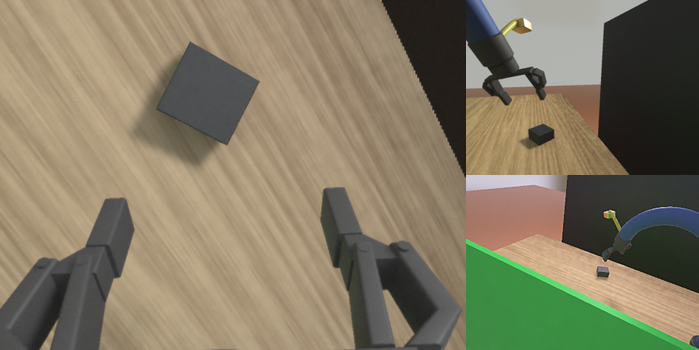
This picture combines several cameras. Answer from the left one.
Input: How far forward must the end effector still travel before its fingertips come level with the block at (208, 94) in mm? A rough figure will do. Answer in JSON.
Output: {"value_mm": 126}
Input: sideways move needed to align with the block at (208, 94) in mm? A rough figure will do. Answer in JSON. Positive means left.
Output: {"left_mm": 15}
